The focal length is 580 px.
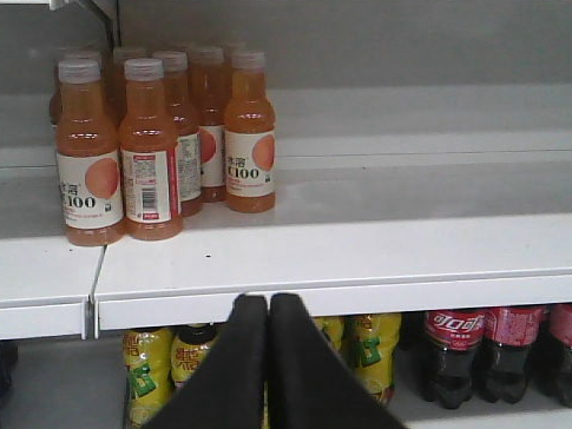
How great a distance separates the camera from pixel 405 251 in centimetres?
65.3

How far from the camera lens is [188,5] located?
78.2 cm

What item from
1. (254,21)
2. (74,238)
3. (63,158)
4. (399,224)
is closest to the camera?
(63,158)

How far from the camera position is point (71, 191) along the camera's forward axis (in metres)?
0.615

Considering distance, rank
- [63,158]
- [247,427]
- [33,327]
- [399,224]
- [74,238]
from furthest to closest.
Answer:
[399,224] > [74,238] > [63,158] > [33,327] > [247,427]

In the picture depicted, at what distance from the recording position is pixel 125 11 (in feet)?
2.527

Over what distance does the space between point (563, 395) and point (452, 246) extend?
35.9 cm

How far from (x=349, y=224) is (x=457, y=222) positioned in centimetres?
13.4

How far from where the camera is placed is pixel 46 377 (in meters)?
0.890

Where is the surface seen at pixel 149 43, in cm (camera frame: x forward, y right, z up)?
(79.3, -18.9, 23.7)

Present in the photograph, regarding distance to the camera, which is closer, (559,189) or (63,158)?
(63,158)

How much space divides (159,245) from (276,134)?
0.305 metres

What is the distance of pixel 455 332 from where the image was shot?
80.0cm

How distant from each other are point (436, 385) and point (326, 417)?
824mm

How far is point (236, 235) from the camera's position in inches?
26.63

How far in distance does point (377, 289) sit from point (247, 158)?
0.761ft

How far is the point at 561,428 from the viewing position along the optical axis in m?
0.833

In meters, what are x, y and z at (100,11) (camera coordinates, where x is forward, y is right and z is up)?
(0.738, -0.239, 0.262)

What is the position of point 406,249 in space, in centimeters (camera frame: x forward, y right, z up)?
(65.9, 13.4, -3.9)

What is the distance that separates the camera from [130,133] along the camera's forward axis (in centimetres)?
61.3

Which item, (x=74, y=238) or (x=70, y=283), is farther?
(x=74, y=238)

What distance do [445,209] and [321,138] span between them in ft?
0.733

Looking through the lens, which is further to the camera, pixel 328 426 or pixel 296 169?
pixel 296 169
